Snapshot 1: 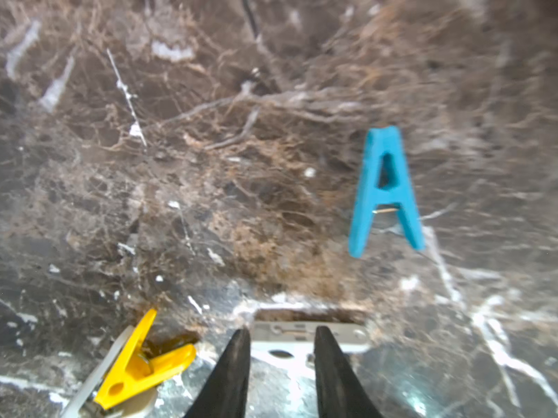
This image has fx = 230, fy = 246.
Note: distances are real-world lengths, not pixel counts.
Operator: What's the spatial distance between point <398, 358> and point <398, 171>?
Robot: 94 mm
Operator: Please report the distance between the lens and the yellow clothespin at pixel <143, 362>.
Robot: 121 mm
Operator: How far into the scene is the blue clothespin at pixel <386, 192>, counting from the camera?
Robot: 91 mm
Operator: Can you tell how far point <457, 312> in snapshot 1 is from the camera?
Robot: 114 mm
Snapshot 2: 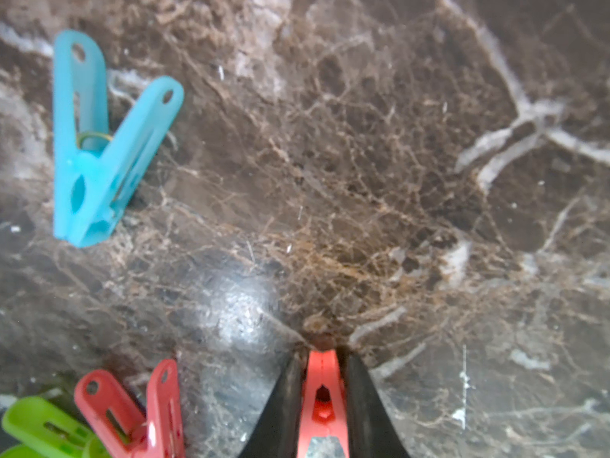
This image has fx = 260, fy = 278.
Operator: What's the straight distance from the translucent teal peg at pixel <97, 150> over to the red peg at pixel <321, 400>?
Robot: 105 mm
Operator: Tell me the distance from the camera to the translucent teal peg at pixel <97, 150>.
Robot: 81 mm
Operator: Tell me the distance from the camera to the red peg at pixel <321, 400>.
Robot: 93 mm
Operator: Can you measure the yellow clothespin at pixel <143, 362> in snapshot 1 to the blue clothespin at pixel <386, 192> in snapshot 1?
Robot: 140 mm
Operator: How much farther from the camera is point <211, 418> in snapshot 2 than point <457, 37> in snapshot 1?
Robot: 22 mm
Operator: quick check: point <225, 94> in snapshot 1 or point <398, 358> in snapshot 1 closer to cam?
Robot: point <225, 94> in snapshot 1
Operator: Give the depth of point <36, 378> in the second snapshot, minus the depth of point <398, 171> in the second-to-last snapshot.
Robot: 21 mm
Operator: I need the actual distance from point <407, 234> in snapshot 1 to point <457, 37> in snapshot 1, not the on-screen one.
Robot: 72 mm
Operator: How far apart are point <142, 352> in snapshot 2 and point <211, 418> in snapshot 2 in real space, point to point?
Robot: 37 mm
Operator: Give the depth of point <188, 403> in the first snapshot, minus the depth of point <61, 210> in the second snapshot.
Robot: 53 mm
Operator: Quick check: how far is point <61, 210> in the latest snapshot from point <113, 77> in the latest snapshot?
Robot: 41 mm
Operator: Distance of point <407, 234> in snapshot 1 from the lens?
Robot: 102 mm
